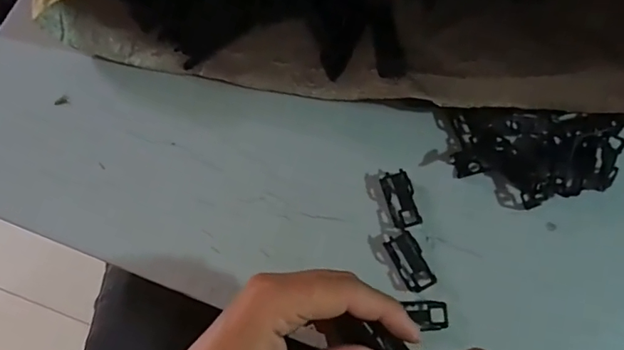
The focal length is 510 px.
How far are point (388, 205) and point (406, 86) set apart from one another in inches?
3.38

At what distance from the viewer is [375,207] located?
0.36 m

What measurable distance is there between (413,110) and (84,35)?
0.809 ft

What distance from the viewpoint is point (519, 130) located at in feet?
1.25

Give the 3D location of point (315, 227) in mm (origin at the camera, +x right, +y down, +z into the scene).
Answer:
(2, 36, 355)

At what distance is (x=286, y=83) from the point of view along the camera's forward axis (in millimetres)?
382

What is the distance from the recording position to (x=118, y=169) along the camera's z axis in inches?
14.19

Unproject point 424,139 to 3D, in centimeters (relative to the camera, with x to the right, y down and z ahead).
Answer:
(8.3, -2.6, 37.4)

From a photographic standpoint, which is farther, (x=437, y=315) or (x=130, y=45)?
(x=130, y=45)

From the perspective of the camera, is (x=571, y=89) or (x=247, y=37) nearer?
(x=571, y=89)

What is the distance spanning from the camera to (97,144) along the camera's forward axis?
365 millimetres

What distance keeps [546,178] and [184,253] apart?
10.01 inches

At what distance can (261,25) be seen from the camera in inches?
15.44

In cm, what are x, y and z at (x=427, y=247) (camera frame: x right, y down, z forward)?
(7.9, 5.0, 35.1)

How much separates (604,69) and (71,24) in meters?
0.37

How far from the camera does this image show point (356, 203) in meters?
0.36

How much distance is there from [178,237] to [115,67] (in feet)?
0.46

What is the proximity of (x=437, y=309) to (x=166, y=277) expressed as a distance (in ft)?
0.58

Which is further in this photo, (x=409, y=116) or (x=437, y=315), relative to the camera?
(x=409, y=116)

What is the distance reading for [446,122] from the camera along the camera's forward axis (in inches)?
14.87

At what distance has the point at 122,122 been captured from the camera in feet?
1.22
